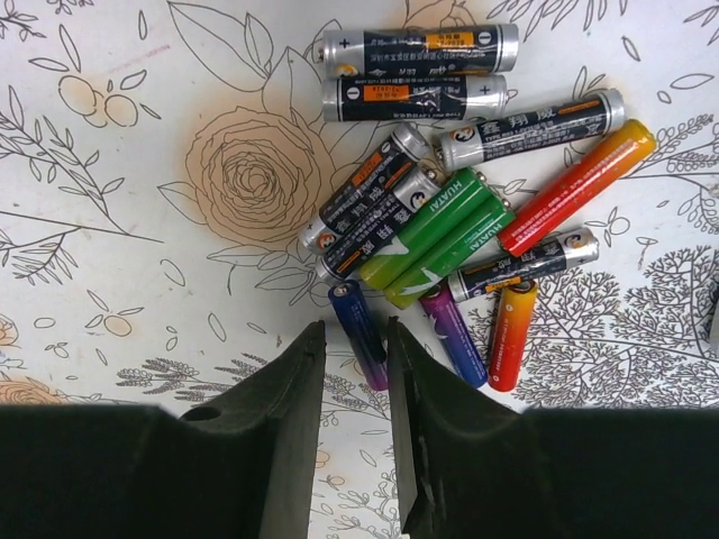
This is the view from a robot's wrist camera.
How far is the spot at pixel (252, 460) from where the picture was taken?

5.1 cm

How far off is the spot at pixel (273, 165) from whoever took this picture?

11.9 cm

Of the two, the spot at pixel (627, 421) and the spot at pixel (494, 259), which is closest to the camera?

The spot at pixel (627, 421)

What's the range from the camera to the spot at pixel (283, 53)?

10.3 cm

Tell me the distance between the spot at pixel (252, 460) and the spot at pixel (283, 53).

9.0 cm

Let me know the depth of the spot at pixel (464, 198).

11.3 cm

